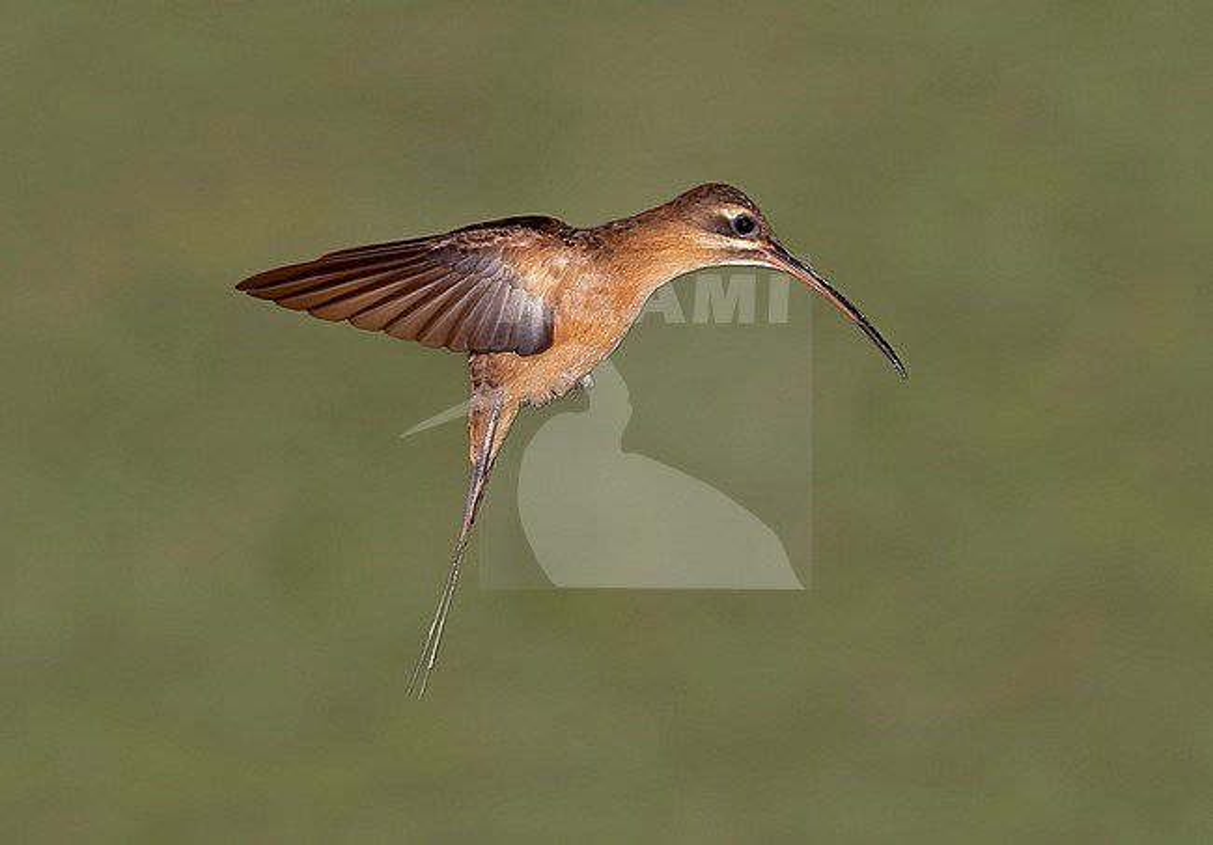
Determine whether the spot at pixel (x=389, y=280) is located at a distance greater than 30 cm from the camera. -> yes
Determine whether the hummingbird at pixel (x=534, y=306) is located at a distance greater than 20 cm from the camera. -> yes
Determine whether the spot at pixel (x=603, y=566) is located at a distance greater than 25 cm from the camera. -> yes
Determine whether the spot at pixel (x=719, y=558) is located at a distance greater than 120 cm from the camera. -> no
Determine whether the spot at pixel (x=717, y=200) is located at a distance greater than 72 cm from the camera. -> no
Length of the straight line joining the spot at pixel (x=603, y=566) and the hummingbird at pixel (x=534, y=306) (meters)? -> Straight line: 0.137 m.
